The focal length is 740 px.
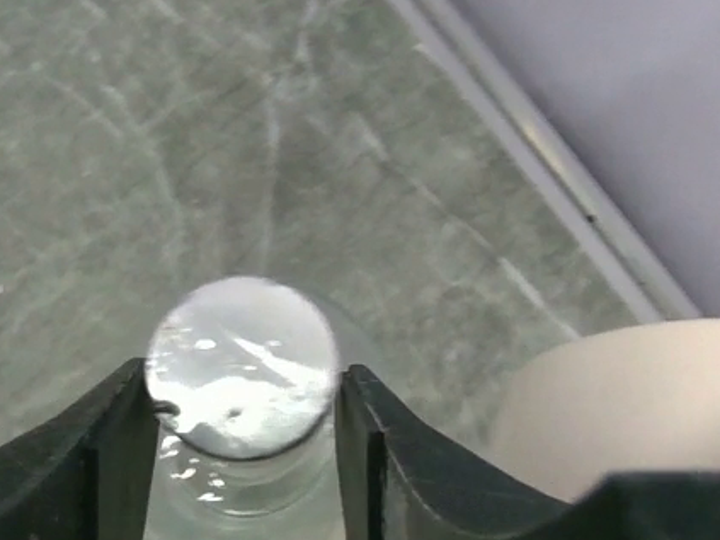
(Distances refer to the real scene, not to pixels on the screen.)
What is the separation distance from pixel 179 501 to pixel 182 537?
0.016 m

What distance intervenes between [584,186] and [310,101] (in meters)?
0.156

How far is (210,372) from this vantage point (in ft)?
0.398

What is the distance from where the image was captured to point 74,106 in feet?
1.256

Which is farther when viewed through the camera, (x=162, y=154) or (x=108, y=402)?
(x=162, y=154)

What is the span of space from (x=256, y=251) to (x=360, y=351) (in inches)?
2.87

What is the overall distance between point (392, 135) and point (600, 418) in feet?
0.782

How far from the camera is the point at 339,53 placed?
413mm

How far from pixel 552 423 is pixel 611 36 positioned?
0.798ft

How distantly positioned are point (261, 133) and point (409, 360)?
0.466 ft

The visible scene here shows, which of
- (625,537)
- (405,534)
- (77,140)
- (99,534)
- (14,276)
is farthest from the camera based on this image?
(77,140)

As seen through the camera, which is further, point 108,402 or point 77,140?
point 77,140

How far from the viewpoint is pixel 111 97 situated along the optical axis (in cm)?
38.7

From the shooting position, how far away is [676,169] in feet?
1.296

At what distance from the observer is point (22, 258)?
0.355m

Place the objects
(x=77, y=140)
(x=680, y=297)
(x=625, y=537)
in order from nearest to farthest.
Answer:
(x=625, y=537) < (x=77, y=140) < (x=680, y=297)

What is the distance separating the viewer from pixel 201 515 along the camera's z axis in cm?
33.1

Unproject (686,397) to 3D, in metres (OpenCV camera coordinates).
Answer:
(0.073, 0.029, 0.174)

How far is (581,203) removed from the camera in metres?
0.412

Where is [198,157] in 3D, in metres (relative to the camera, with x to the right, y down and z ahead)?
(-0.086, -0.059, 0.384)

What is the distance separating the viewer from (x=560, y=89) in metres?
0.427

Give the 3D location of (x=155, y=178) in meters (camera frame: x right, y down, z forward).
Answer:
(-0.107, -0.048, 0.378)

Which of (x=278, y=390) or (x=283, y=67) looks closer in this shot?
(x=278, y=390)
